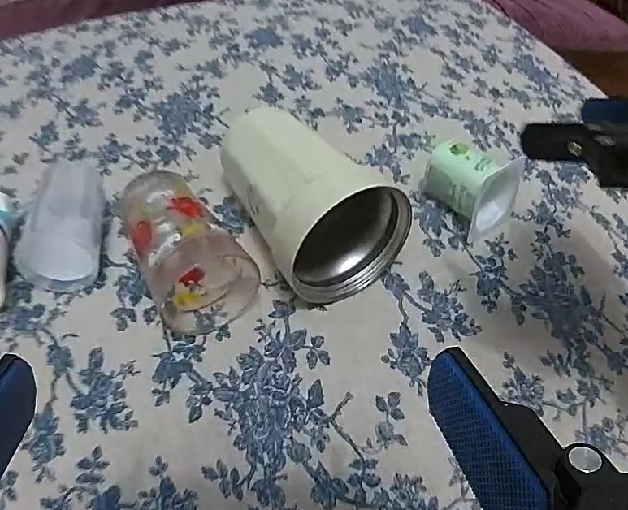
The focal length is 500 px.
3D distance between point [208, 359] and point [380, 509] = 5.5 inches
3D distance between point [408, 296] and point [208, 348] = 5.6 inches
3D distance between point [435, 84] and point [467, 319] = 12.4 inches
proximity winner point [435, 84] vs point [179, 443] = Point [179, 443]
